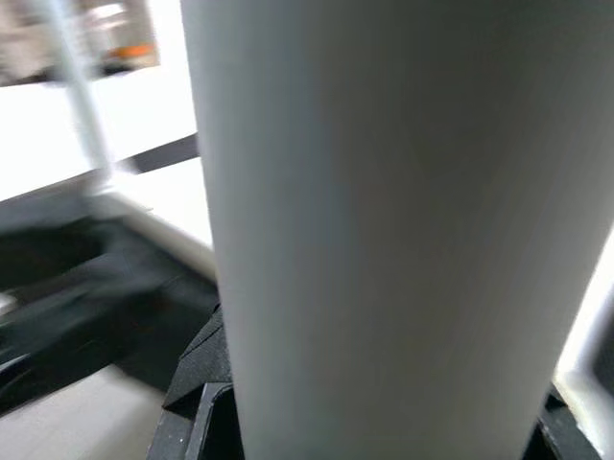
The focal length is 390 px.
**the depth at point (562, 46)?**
Measured from the camera, point (562, 46) is 3.7cm away.

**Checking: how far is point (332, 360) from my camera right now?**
The depth of point (332, 360) is 5.2cm.

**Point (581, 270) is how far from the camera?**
Looking through the camera, point (581, 270) is about 5.0cm away.

